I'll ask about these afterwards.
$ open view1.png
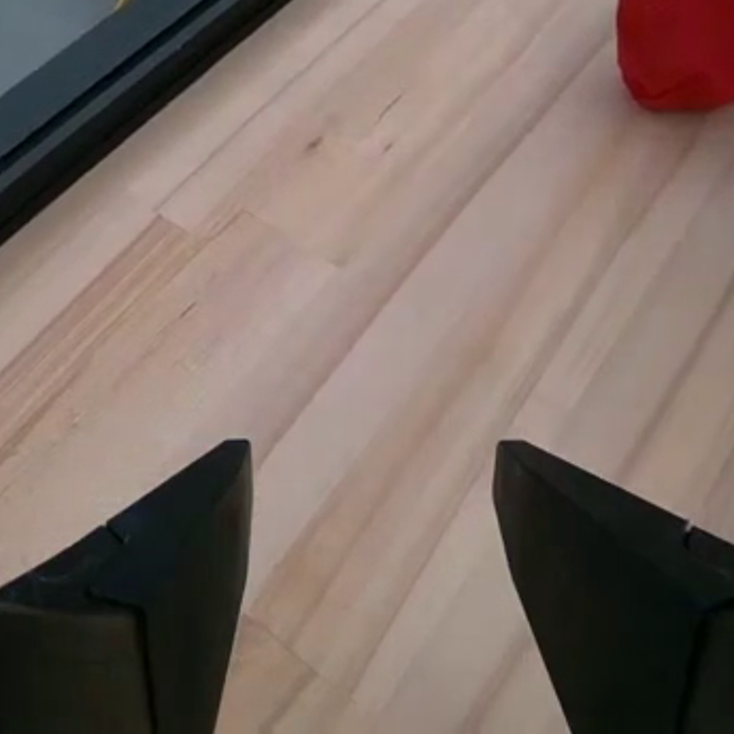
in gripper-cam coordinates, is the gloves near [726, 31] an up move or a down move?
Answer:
Up
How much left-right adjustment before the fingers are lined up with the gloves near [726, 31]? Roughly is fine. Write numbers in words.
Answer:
Right by one hundred thirty-eight millimetres
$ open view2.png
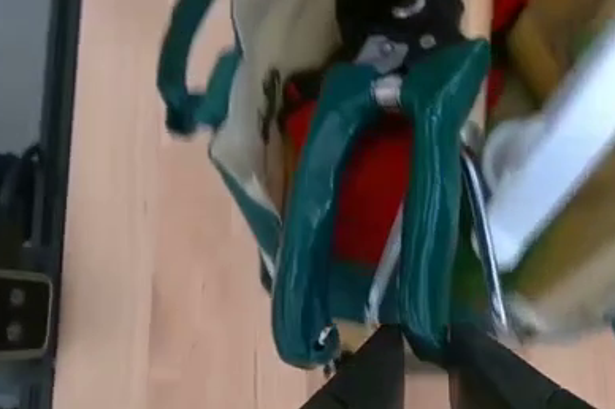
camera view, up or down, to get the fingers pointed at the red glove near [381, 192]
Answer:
Up
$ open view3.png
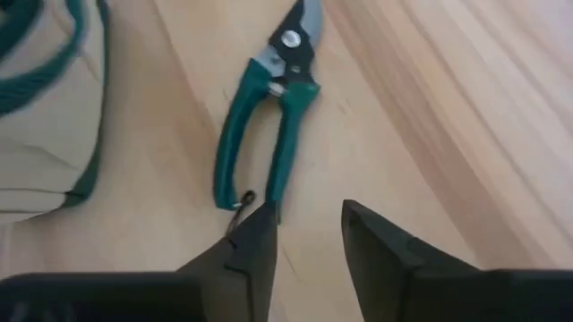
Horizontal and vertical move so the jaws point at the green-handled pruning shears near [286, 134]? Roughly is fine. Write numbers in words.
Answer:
Left by nine millimetres; up by eight millimetres
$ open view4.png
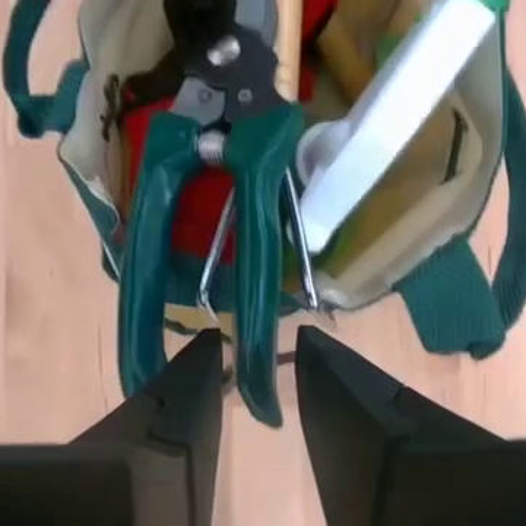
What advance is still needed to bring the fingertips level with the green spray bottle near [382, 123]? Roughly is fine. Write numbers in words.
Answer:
Forty-four millimetres
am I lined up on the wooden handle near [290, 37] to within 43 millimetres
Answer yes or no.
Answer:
No
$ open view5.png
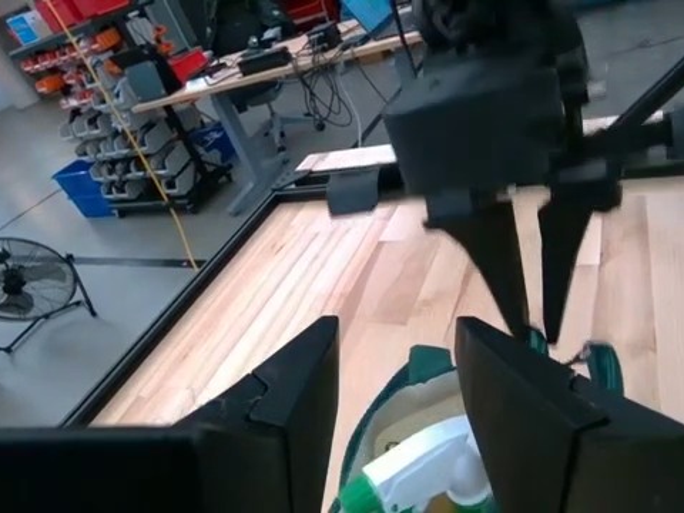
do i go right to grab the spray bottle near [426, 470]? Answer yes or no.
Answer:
Yes
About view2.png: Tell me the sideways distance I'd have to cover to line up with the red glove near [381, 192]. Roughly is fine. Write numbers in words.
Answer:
Left by ten millimetres
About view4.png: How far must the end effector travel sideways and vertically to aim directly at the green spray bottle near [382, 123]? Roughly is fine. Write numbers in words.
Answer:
Right by thirty-six millimetres; up by forty-six millimetres
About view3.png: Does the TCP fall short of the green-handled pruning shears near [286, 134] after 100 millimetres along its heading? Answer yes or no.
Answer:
No
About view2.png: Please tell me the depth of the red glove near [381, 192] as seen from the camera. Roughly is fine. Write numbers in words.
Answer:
One hundred twenty-nine millimetres
